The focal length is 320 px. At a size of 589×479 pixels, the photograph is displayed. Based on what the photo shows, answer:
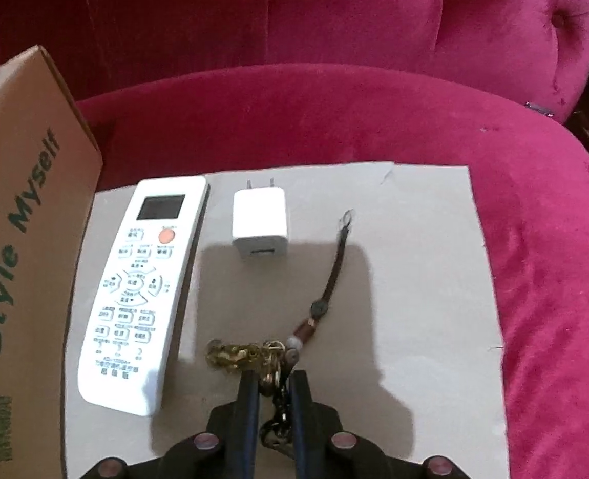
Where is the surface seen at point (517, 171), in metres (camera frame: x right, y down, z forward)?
(0.190, -0.068, 0.219)

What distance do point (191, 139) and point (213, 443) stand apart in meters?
0.21

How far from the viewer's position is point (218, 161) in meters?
0.21

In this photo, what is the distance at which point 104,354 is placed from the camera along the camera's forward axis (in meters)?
0.12

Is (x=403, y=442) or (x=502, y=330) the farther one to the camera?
(x=502, y=330)

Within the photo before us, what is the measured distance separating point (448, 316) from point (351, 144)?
0.13 meters

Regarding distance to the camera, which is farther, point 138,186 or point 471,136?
point 471,136

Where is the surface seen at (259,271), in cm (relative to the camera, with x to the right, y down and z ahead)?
(-1.9, 1.7, 16.7)

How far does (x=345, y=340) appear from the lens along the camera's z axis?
0.492 ft

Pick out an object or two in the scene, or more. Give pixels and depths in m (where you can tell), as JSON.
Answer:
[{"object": "white charger", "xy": [258, 222], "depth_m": 0.154}, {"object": "brown paper sheet", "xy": [423, 311], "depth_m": 0.156}, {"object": "white remote", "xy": [144, 291], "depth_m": 0.141}, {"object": "brass keychain", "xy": [248, 353], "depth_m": 0.133}, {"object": "red velvet tufted sofa", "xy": [560, 302]}]

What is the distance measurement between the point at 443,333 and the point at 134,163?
23.3 centimetres

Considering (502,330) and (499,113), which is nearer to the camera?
(502,330)

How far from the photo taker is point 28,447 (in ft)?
0.28

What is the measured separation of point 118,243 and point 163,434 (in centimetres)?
10.7

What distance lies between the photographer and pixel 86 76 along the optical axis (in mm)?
279

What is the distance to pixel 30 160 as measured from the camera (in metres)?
0.12

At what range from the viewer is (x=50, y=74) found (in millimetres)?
130

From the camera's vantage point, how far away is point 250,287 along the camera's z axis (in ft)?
0.53
